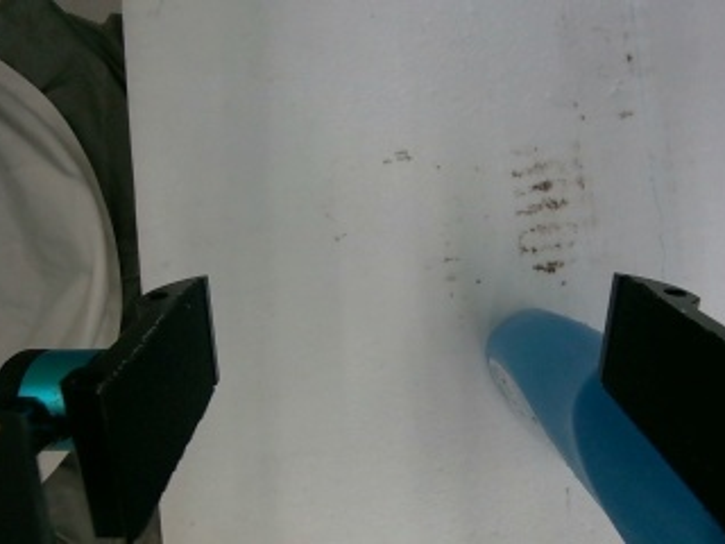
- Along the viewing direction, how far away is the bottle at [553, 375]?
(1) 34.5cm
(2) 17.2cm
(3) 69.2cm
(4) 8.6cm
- 2
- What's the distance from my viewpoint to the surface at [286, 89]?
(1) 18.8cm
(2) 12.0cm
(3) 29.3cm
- 3
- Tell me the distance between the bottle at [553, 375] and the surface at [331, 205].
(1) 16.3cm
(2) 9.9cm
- 1
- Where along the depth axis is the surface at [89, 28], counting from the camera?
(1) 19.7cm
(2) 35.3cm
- 2
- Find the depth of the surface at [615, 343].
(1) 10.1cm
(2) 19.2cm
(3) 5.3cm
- 1
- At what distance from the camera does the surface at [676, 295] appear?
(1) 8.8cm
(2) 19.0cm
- 1
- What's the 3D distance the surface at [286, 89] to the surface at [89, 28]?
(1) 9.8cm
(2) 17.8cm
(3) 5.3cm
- 2
